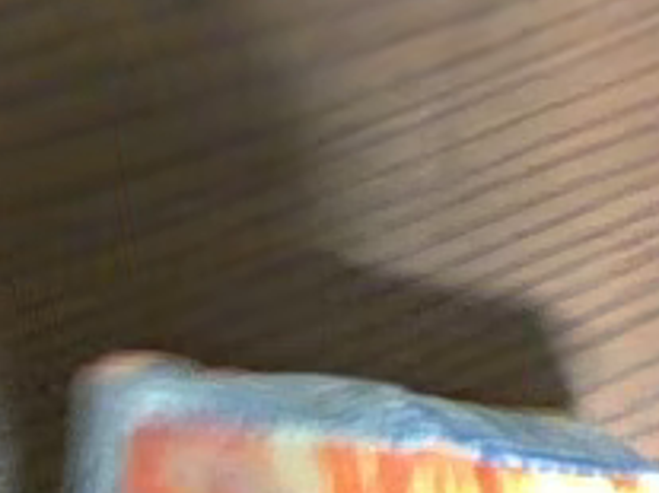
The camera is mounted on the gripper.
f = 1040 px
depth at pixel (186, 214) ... 133 mm.
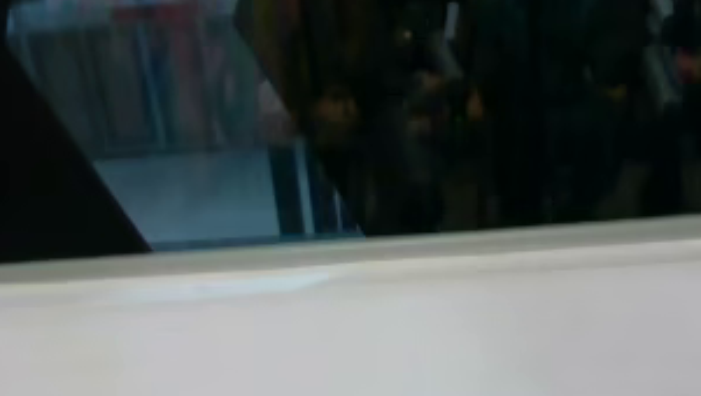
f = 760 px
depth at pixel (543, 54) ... 669 mm.
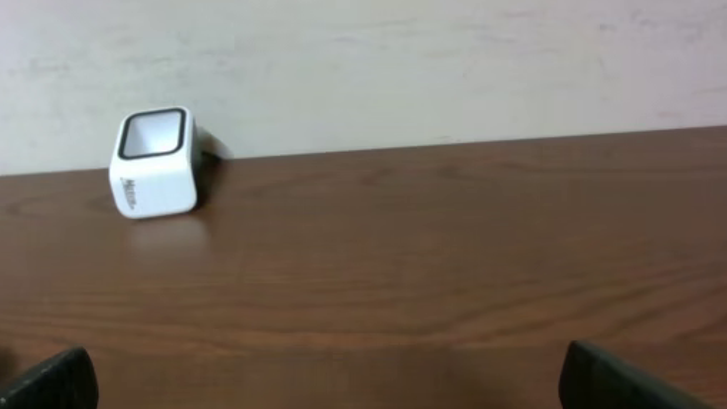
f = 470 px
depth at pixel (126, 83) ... 565 mm.
